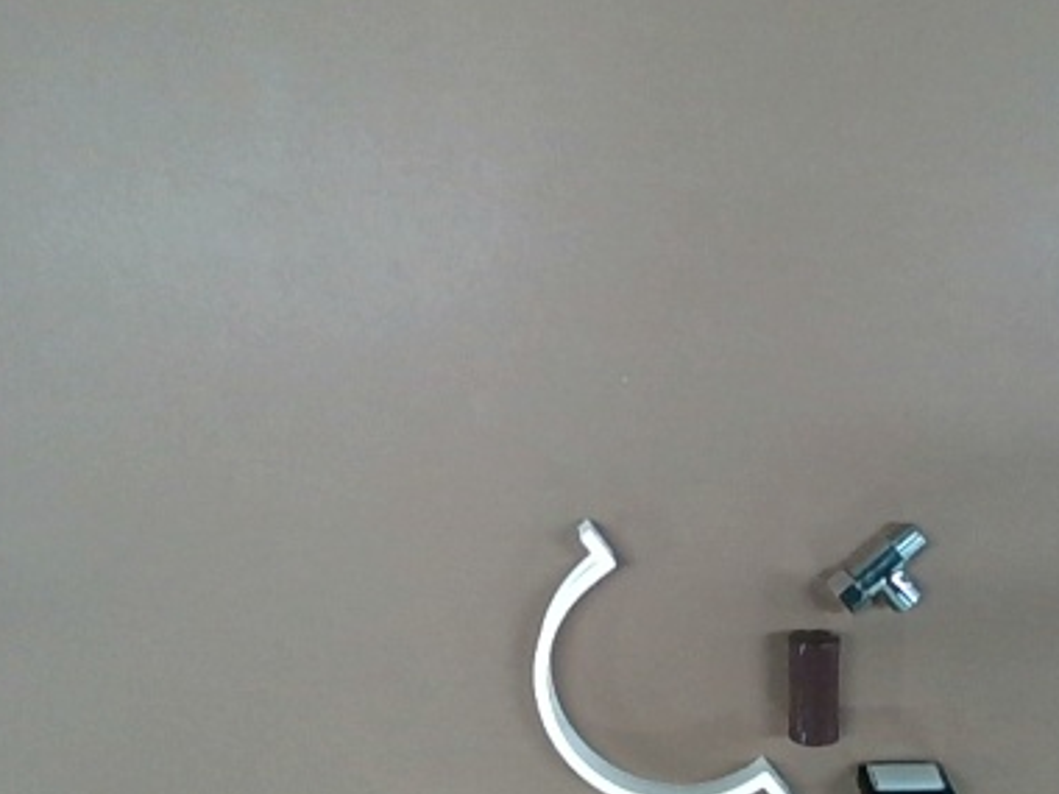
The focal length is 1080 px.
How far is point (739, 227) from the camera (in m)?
0.597
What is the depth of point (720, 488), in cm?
61.8
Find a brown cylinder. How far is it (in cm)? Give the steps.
Location: (815, 650)
Edge pixels: (813, 631), (813, 745)
Size in the image = 745 - 631 = 114 px
True size: about 6.5 cm
Depth = focal length * true size / size in the image = 1080 * 6.5 / 114 = 61.6 cm
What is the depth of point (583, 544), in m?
0.622
